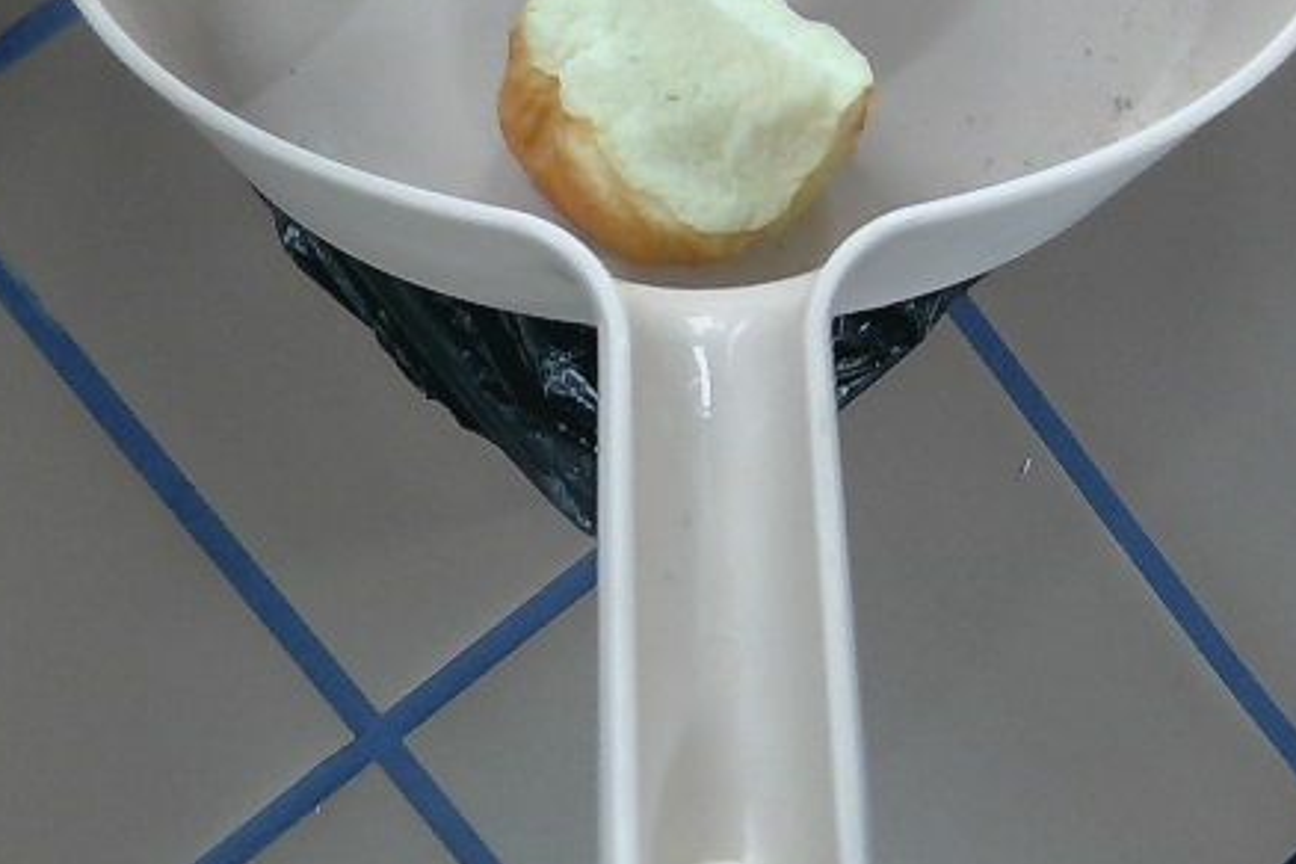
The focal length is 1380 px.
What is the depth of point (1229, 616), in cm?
47.5
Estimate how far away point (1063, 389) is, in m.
0.467
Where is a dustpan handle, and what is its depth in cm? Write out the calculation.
Location: (729, 676)
Edges: (606, 739), (857, 736)
Size in pixels = sqrt((857 - 606)^2 + (739 - 736)^2) = 251 px
True size: about 2.7 cm
Distance from the camera = focal length * true size / size in pixels = 1380 * 2.7 / 251 = 14.8 cm
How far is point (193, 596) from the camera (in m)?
0.428
